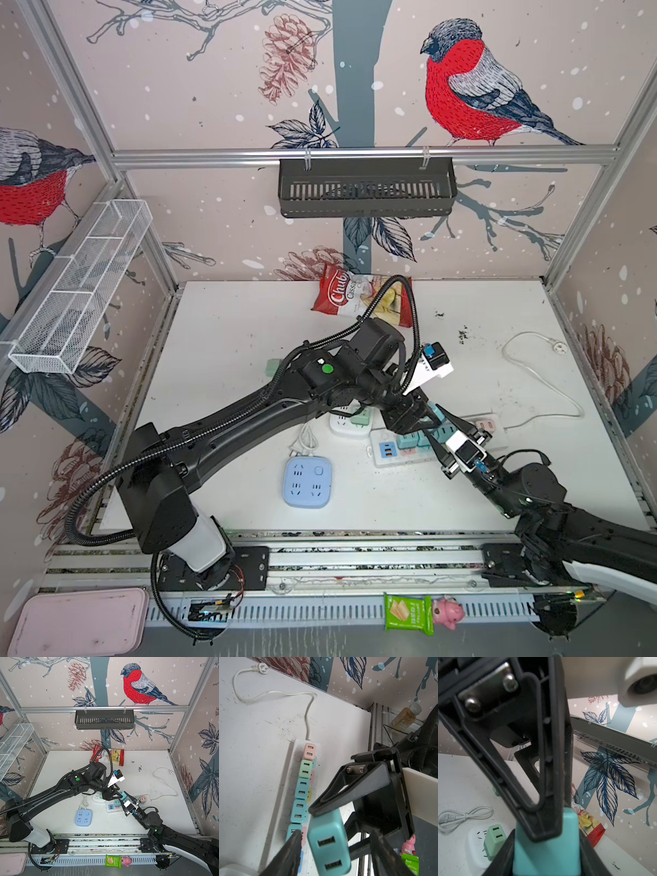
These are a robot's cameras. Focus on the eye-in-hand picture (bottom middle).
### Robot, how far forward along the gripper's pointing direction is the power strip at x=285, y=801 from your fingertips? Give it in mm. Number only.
158

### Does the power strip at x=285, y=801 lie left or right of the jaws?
left

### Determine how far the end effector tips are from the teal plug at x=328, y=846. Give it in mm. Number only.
9

